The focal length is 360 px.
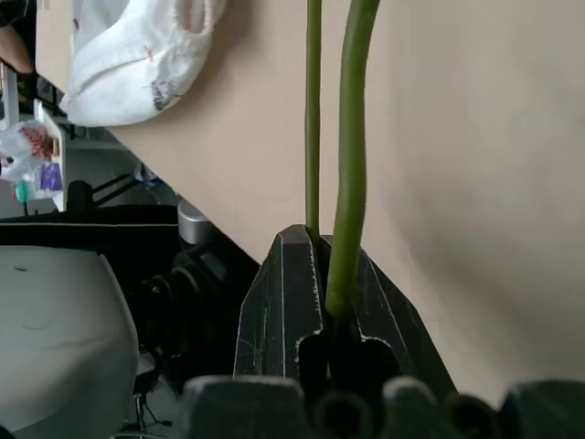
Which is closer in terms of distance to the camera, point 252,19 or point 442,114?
point 442,114

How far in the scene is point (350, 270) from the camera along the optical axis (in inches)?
2.40

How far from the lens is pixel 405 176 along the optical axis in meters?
0.122

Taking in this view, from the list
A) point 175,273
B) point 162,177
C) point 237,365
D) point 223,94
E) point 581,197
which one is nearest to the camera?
point 237,365

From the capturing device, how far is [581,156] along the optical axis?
0.087 m

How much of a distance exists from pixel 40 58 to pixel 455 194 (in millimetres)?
685

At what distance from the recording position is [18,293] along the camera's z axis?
0.283m

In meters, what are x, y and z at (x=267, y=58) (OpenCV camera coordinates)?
(-0.010, -0.074, 0.166)

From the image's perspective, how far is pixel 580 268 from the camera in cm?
8.9

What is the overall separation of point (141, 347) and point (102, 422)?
68 millimetres

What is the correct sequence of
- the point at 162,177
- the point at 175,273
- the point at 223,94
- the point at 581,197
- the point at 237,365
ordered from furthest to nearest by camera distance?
1. the point at 175,273
2. the point at 162,177
3. the point at 223,94
4. the point at 581,197
5. the point at 237,365

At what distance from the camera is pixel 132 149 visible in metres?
0.306

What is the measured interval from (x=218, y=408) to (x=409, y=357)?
0.031 metres

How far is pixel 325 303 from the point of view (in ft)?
0.209

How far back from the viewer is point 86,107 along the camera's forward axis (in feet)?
1.005

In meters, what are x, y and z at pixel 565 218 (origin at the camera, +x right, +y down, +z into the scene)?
(0.071, 0.000, 0.091)

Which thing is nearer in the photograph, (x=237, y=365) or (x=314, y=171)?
(x=237, y=365)

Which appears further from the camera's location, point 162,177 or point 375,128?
point 162,177

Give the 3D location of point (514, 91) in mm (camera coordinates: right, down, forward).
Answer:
(61, -35, 97)

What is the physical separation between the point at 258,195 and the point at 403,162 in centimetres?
8.3

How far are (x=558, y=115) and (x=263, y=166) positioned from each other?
0.392ft

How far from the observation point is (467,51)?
104 millimetres

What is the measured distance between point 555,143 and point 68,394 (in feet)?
1.046
